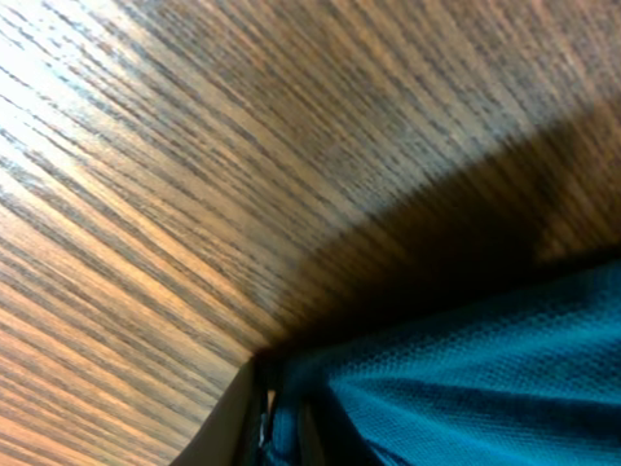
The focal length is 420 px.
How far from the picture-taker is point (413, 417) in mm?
96

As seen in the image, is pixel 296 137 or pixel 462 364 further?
pixel 462 364

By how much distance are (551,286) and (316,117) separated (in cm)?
5.5

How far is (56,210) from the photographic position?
6.8cm

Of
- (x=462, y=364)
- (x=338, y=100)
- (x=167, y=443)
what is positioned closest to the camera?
(x=338, y=100)

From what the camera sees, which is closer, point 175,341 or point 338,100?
point 338,100

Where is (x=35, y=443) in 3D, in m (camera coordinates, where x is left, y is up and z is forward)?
(0.077, -0.059, 0.112)

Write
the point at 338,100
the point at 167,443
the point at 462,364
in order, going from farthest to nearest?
the point at 167,443, the point at 462,364, the point at 338,100

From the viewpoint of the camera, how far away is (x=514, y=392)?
3.63 inches

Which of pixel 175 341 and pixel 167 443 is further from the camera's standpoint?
pixel 167 443

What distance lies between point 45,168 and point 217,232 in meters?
0.029

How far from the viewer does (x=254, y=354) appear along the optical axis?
9.2 cm

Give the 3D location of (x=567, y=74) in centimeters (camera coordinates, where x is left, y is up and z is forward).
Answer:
(-3.6, 2.2, 6.0)

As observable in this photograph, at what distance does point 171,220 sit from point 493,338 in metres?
0.062

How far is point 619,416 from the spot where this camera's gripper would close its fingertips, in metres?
0.075

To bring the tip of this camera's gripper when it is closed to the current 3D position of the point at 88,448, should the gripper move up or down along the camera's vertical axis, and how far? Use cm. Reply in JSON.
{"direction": "down", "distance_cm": 2.7}

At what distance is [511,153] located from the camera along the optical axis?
0.067 meters

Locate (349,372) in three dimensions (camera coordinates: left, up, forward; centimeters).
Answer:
(-0.8, -2.8, 8.5)

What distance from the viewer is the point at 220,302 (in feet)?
0.271

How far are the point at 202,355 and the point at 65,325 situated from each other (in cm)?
2.9

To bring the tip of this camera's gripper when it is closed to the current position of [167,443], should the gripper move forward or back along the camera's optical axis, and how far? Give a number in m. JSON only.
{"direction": "forward", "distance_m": 0.019}

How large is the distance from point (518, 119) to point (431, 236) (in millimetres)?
23

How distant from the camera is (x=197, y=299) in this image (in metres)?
0.082

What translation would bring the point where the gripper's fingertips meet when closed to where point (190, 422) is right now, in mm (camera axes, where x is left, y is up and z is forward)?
(25, -16, 13)

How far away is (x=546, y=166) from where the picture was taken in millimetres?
68

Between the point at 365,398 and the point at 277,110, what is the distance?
6.5 centimetres

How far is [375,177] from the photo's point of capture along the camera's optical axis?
0.068m
